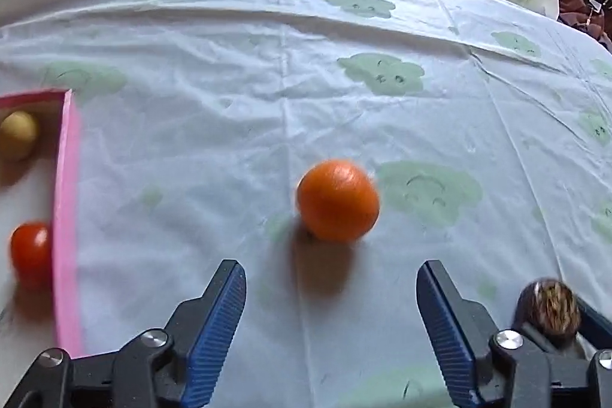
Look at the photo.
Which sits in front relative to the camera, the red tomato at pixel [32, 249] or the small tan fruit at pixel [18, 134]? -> The red tomato
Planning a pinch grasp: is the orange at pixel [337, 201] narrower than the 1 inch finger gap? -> No
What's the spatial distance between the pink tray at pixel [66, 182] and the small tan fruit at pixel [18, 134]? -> 1.9 inches
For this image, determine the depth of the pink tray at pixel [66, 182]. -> 5.5 inches
